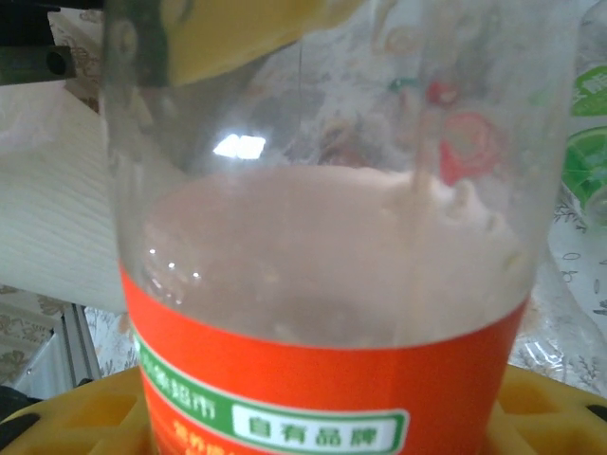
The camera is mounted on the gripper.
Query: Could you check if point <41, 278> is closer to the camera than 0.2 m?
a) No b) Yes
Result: a
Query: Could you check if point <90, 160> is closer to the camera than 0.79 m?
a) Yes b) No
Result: a
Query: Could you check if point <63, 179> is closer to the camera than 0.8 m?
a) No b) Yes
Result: b
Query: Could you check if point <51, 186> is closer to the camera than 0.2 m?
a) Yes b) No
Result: b
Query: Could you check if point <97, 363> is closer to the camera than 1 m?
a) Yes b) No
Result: a
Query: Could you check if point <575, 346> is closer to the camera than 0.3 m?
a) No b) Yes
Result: b
